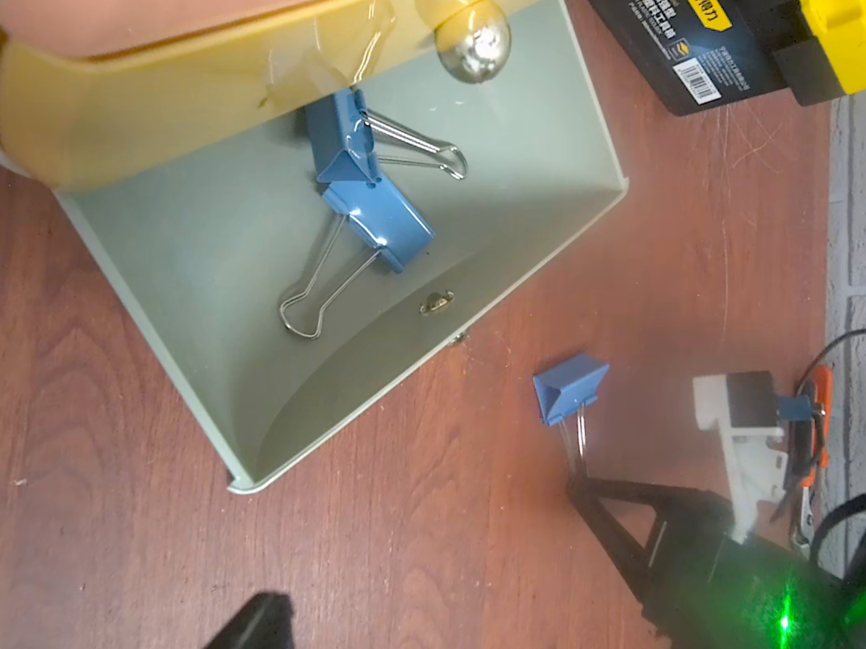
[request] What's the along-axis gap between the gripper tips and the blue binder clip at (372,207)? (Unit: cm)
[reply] Approximately 18.2 centimetres.
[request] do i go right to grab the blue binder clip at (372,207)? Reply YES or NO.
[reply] NO
